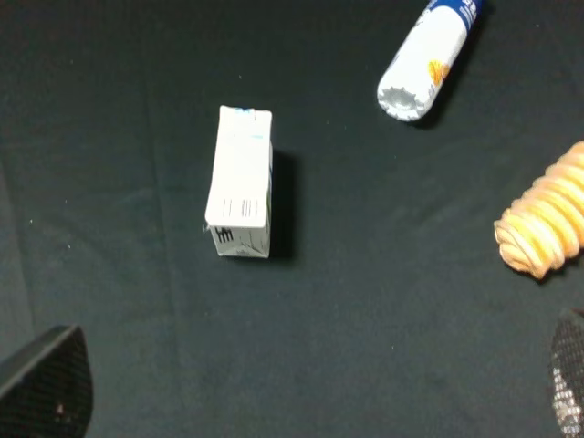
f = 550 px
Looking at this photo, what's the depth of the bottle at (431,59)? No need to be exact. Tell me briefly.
Looks like 0.49 m.

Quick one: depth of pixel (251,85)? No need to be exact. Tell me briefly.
Somewhere near 0.53 m.

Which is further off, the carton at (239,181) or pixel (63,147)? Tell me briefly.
It would be pixel (63,147).

